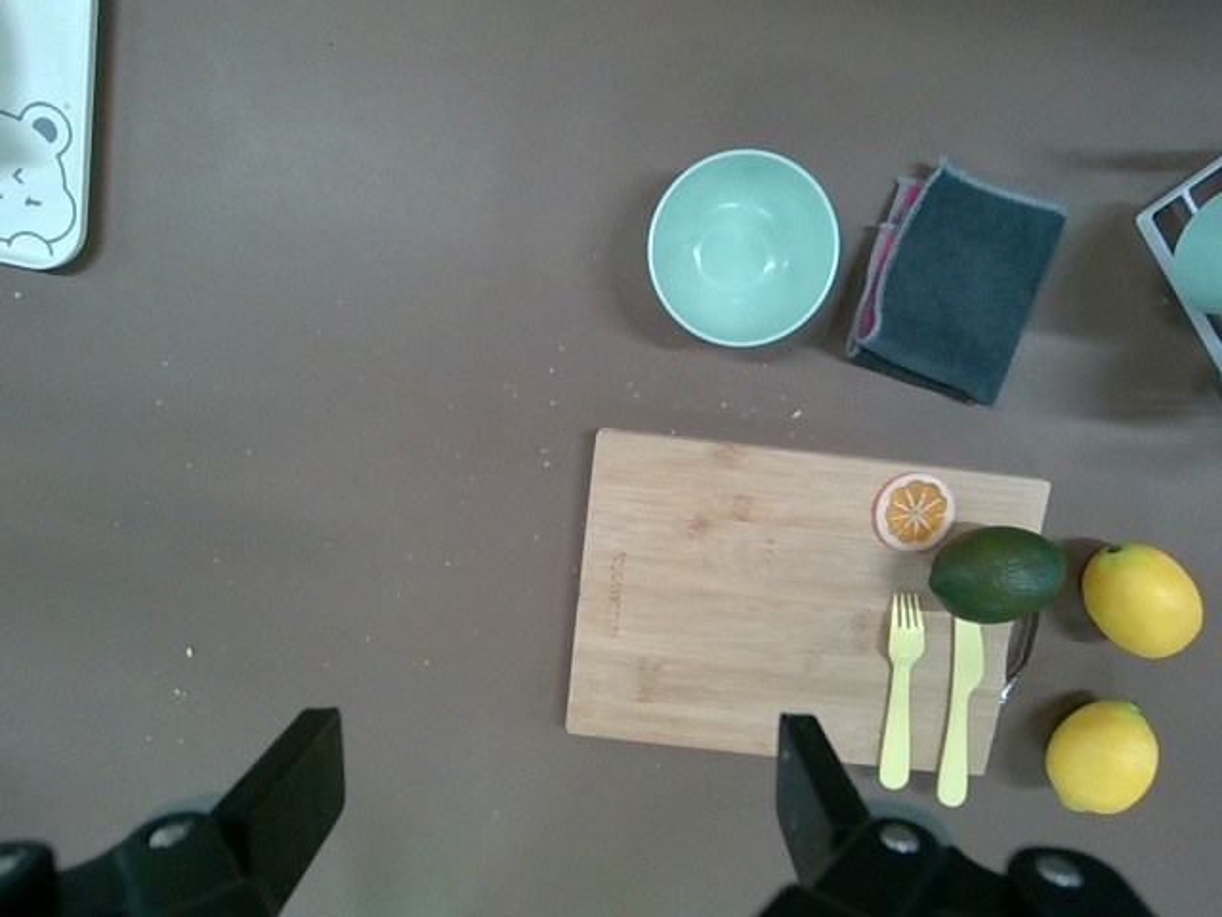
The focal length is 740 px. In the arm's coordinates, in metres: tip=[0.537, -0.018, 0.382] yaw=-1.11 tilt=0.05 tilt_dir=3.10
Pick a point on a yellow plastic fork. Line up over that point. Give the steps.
Yellow plastic fork: pixel (905, 644)
Going straight down, the gripper lands at: (608, 461)
Error right in the picture ≈ 0.215 m
Error up in the picture ≈ -0.136 m
Picture right, in the arm's axes = (cos(yaw), sin(yaw)) = (cos(-1.11), sin(-1.11)) = (0.445, -0.896)
Picture up, in the arm's axes = (-sin(yaw), cos(yaw)) = (0.896, 0.445)
Move = error right × picture right + error up × picture up = 0.215 × (0.445, -0.896) + (-0.136) × (0.896, 0.445) = (-0.026, -0.253) m
Goal = tip + move = (0.537, -0.018) + (-0.026, -0.253) = (0.511, -0.271) m
Length of the move = √((-0.026)² + (-0.253)²) = 0.254 m
Lined up before the move (within 0.02 m)? 0.254 ≥ 0.02, so no
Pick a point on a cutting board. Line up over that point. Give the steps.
Cutting board: pixel (739, 577)
Going straight down, the gripper lands at: (608, 461)
Error right in the picture ≈ 0.095 m
Error up in the picture ≈ -0.087 m
Picture right, in the arm's axes = (cos(yaw), sin(yaw)) = (cos(-1.11), sin(-1.11)) = (0.445, -0.896)
Picture up, in the arm's axes = (-sin(yaw), cos(yaw)) = (0.896, 0.445)
Move = error right × picture right + error up × picture up = 0.095 × (0.445, -0.896) + (-0.087) × (0.896, 0.445) = (-0.036, -0.124) m
Goal = tip + move = (0.537, -0.018) + (-0.036, -0.124) = (0.501, -0.142) m
Length of the move = √((-0.036)² + (-0.124)²) = 0.129 m
Lined up before the move (within 0.02 m)? 0.129 ≥ 0.02, so no
